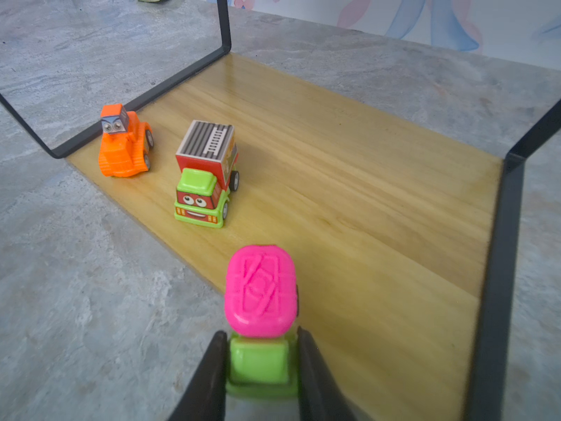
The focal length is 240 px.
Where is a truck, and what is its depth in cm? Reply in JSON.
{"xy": [208, 148], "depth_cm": 13.1}
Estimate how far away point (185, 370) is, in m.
0.116
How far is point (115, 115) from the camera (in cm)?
15.1
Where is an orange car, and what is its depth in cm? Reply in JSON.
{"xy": [126, 136], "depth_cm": 15.7}
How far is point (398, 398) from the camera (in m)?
0.102
